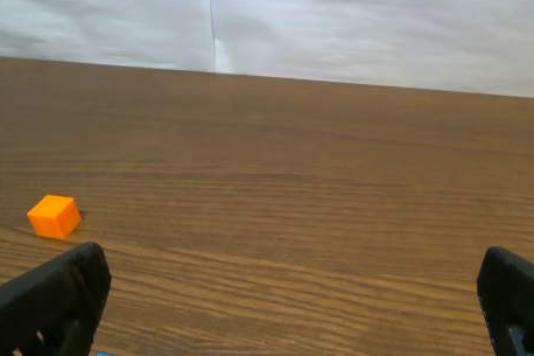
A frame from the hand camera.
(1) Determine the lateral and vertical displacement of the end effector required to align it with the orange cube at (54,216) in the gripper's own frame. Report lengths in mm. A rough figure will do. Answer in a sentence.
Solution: Move the gripper 205 mm to the left and 128 mm down.
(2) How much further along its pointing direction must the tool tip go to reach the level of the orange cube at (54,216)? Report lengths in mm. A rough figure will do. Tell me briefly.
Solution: Close to 179 mm.
